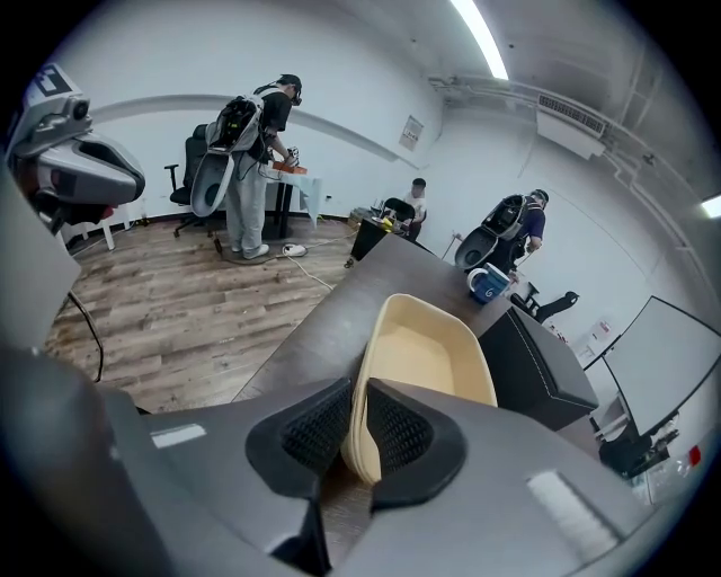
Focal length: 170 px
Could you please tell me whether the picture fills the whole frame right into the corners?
No, the corners are dark, as is typical of a wide fisheye lens.

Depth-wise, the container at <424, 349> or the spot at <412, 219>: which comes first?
container at <424, 349>

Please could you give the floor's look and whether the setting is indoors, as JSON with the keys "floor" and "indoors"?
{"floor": "wood-look planks", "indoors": true}

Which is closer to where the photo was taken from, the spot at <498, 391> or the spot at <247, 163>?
spot at <498, 391>

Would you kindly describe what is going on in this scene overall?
A gripper is holding the edge of a beige plastic tray over a dark table. In the background, two people wearing caps and large backpack-like gear stand at work areas, and another person is further back. The room has pale walls and several tables and chairs.

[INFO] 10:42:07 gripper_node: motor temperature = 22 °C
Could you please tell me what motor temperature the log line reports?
22 °C

